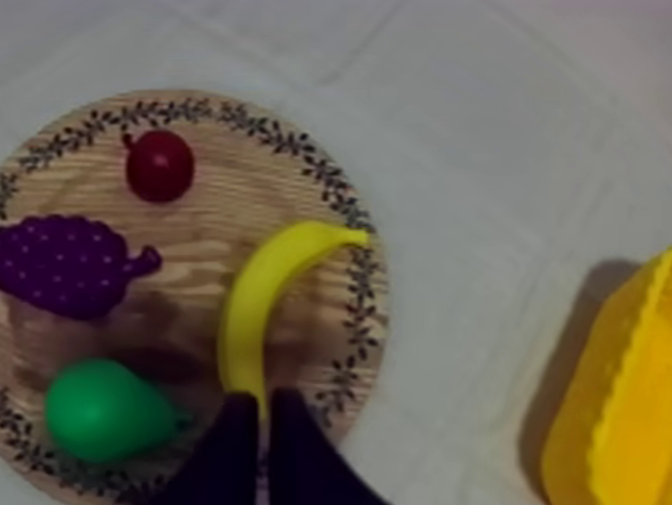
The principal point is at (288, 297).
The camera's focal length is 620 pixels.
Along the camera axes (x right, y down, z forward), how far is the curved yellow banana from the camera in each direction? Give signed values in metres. 0.008, -0.033, 0.393
